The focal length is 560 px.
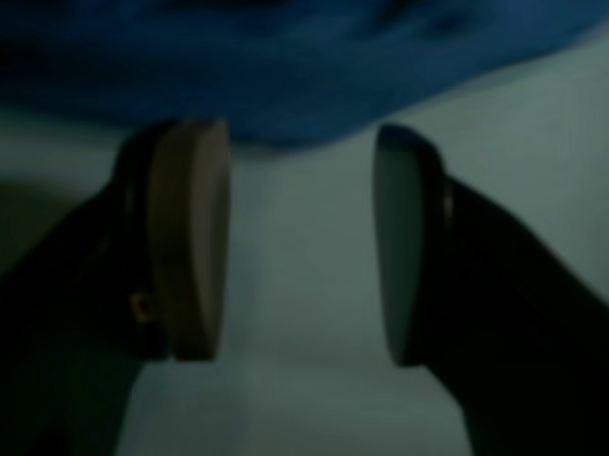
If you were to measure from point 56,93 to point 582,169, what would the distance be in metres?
0.176

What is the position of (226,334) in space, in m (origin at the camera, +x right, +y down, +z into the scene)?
(-0.022, 0.030, 0.162)

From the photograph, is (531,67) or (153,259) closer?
(153,259)

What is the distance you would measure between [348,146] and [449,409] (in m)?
0.096

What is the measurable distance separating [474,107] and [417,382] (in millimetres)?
92

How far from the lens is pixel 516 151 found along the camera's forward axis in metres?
0.192

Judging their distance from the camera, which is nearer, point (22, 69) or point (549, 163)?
point (22, 69)

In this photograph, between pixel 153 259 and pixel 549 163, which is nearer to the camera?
pixel 153 259

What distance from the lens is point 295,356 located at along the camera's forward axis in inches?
6.70

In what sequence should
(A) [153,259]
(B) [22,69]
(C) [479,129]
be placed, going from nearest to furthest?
(A) [153,259] → (B) [22,69] → (C) [479,129]

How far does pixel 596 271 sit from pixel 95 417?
18.8 centimetres

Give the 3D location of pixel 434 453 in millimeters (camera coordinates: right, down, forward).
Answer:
(43, 75, 192)

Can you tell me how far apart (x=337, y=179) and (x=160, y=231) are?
0.301 ft

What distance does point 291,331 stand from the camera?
169 millimetres

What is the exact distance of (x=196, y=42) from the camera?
14.6 centimetres

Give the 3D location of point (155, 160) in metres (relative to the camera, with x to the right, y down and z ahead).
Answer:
(-0.023, -0.010, 0.084)

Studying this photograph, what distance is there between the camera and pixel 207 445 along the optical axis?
0.163 m

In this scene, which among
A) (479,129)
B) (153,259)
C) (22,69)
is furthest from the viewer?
(479,129)

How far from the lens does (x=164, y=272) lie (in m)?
0.085

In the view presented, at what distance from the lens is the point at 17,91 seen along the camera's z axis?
131 mm

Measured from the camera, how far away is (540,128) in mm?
195

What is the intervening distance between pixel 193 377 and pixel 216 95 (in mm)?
79

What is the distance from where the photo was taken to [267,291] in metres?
0.165
